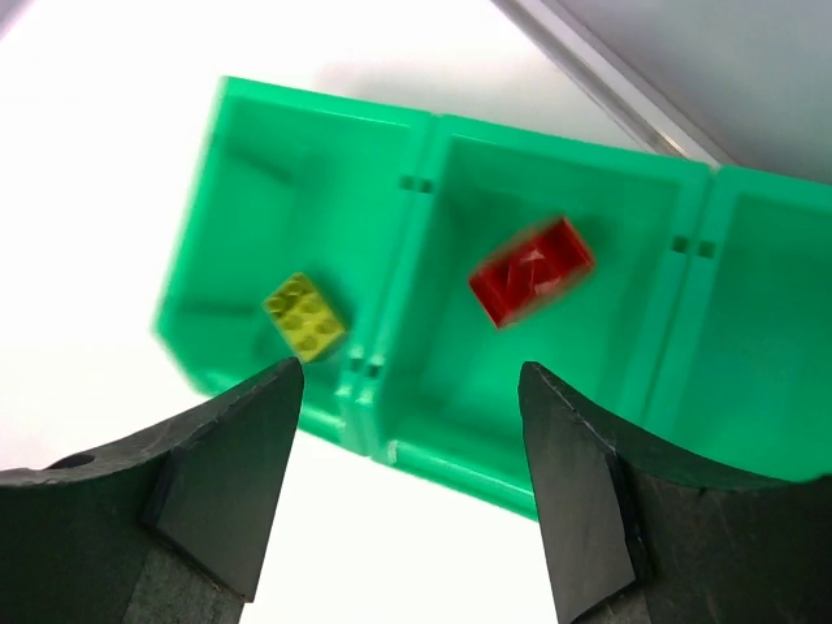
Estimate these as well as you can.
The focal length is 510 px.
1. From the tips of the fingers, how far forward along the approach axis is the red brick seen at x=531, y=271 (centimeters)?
9.5 centimeters
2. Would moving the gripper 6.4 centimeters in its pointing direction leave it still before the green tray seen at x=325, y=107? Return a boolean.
true
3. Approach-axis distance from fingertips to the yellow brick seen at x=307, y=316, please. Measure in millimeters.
112 millimeters
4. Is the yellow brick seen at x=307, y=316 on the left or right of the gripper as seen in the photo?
left
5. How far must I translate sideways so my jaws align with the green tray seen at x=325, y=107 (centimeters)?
4.5 centimeters to the left
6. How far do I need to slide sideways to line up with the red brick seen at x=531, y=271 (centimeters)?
5.6 centimeters to the right
